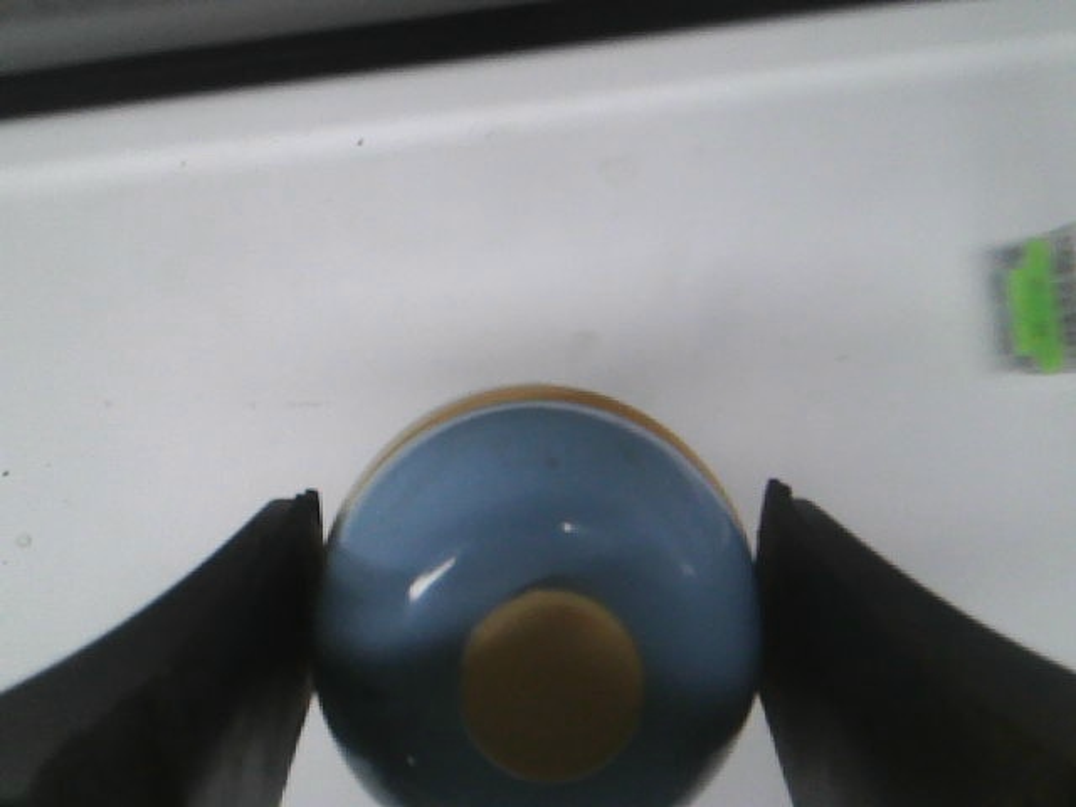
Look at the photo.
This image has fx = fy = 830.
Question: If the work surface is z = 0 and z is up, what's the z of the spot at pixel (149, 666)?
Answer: approx. 0.152 metres

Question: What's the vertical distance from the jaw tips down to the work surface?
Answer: approx. 0.108 metres

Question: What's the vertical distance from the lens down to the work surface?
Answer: approx. 0.227 metres

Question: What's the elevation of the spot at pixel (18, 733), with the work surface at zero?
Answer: approx. 0.162 metres

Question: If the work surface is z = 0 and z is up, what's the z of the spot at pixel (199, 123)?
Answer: approx. 0.000 metres

